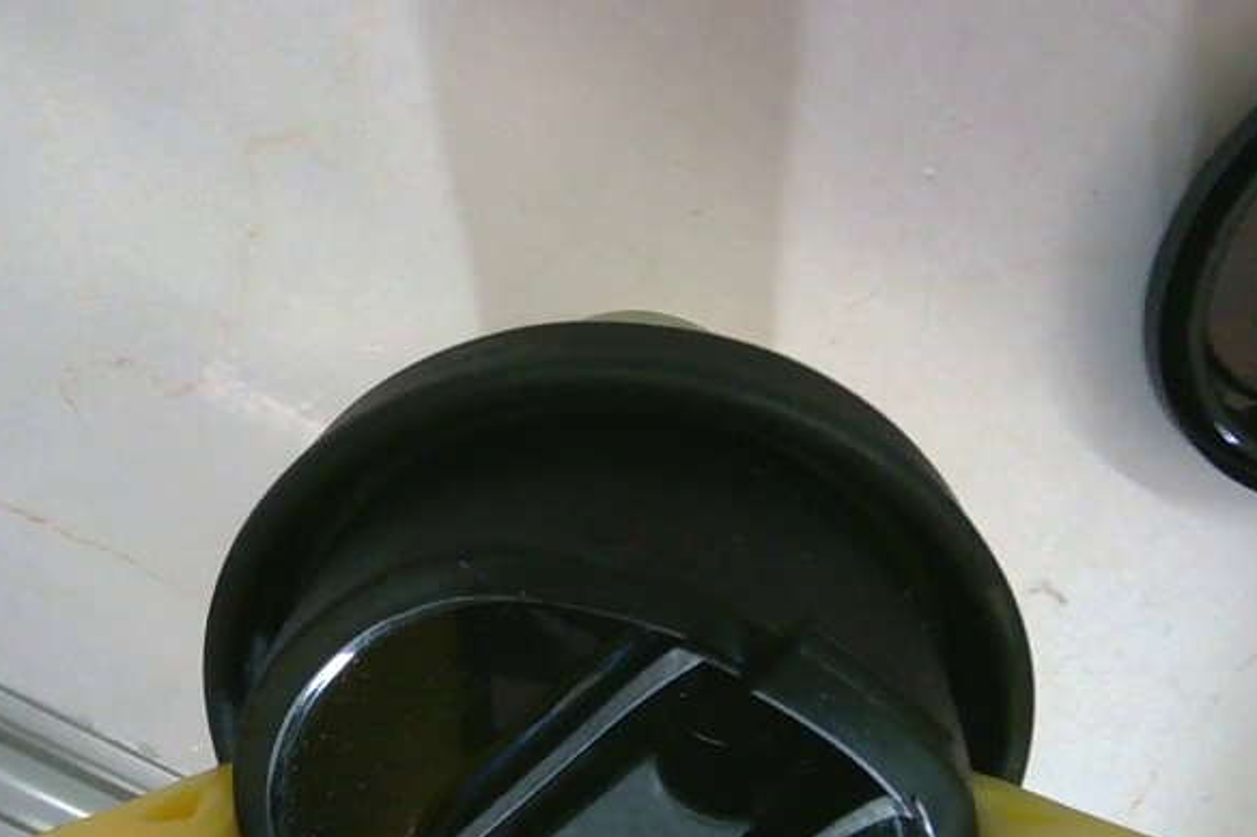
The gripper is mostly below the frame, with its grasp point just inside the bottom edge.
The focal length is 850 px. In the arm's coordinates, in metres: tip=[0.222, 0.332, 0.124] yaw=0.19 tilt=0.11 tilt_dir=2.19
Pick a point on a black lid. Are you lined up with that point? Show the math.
Black lid: pixel (620, 655)
Going straight down, the gripper lands at: (602, 818)
Error right in the picture: about 0.002 m
Error up in the picture: about 0.027 m
Picture right, in the arm's axes = (cos(yaw), sin(yaw)) = (cos(0.19), sin(0.19)) = (0.982, 0.189)
Picture up, in the arm's axes = (-sin(yaw), cos(yaw)) = (-0.189, 0.982)
Move = error right * picture right + error up * picture up = 0.002 * (0.982, 0.189) + 0.027 * (-0.189, 0.982) = (-0.003, 0.027) m
Goal = tip + move = (0.222, 0.332) + (-0.003, 0.027) = (0.219, 0.359) m
Length of the move = sqrt((-0.003)^2 + 0.027^2) = 0.027 m
Lined up (within 0.02 m)? 0.027 >= 0.02, so no
